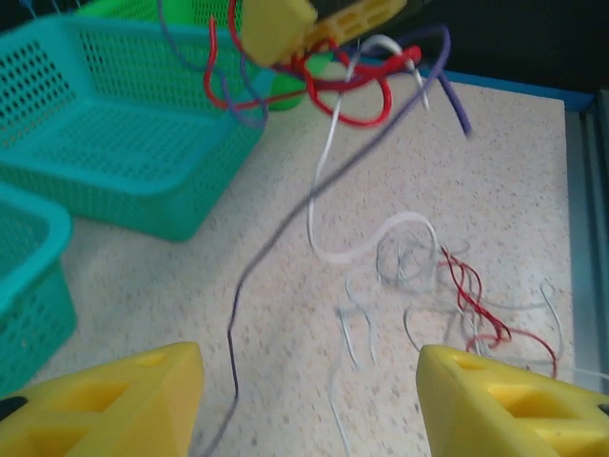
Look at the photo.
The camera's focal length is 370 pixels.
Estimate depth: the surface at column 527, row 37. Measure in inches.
Around 20.5 inches.
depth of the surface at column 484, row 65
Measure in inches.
The surface at column 484, row 65 sits about 22.4 inches away.
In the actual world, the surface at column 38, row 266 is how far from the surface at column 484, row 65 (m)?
Somewhere around 0.624 meters.
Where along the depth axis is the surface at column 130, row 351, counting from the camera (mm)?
282 millimeters.
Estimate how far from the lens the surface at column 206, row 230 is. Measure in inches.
Roughly 14.4 inches.
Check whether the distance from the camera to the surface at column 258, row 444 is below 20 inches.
yes
